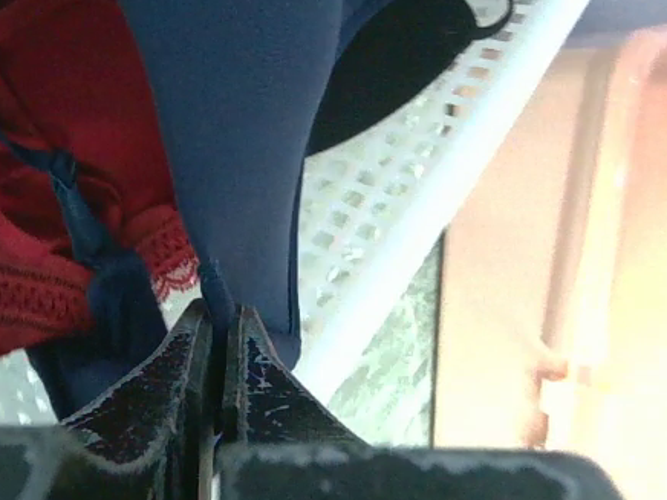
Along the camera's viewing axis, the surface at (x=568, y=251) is 37 cm out.
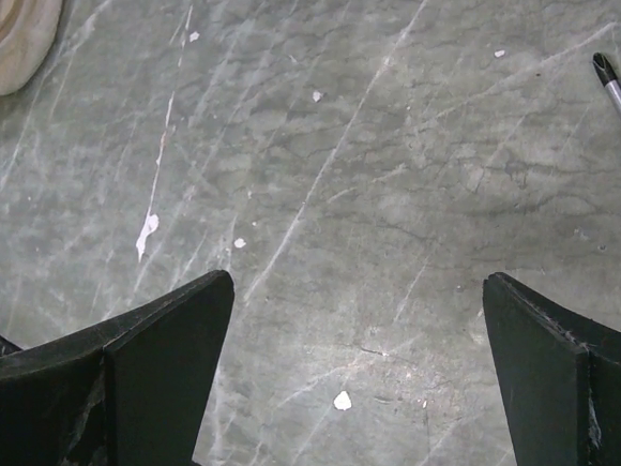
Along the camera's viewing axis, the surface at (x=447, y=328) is 20 cm out.
